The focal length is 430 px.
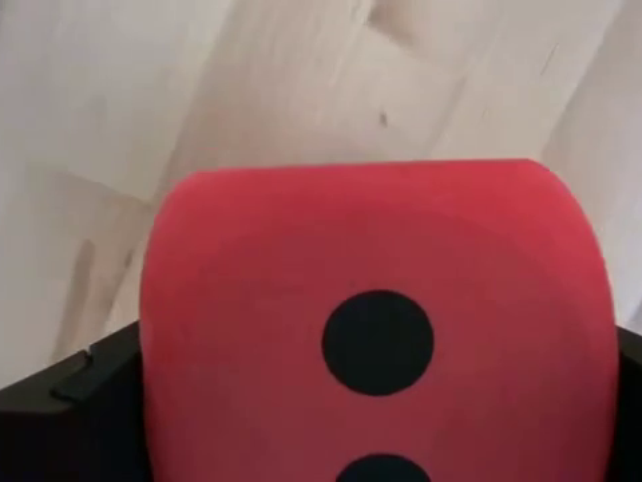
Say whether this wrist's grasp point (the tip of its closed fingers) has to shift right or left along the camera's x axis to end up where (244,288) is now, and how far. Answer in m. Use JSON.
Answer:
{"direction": "left", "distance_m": 0.023}

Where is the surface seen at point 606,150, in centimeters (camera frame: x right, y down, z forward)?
(13.0, -4.1, 19.5)

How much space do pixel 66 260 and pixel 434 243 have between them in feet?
0.479

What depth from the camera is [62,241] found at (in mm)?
160

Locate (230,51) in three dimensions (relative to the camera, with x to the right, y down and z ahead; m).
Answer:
(-0.033, -0.069, 0.157)

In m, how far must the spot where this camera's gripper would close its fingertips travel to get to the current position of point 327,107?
0.092

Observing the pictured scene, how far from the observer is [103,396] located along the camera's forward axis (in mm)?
63

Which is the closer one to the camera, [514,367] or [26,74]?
[514,367]

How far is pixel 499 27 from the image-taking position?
173 millimetres

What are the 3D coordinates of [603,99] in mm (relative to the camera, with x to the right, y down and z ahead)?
(125, -62, 189)

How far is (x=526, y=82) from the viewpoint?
181 millimetres

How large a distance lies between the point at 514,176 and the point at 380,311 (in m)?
0.034

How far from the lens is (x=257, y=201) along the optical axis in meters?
0.071

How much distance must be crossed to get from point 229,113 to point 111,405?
4.76 inches

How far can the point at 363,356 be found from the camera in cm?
6.9

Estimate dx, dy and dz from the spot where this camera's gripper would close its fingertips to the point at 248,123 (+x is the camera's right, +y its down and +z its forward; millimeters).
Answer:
(-39, -62, 55)

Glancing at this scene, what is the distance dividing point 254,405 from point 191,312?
18mm

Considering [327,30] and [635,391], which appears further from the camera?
[327,30]

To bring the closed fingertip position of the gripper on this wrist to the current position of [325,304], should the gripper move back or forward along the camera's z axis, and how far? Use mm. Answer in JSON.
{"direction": "back", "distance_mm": 40}

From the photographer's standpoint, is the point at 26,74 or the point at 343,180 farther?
the point at 26,74

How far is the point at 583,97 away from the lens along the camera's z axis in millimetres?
187

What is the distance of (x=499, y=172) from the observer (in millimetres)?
75

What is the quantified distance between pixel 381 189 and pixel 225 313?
0.106 ft

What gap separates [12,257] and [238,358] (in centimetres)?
13.5

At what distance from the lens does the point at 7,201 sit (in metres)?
0.155
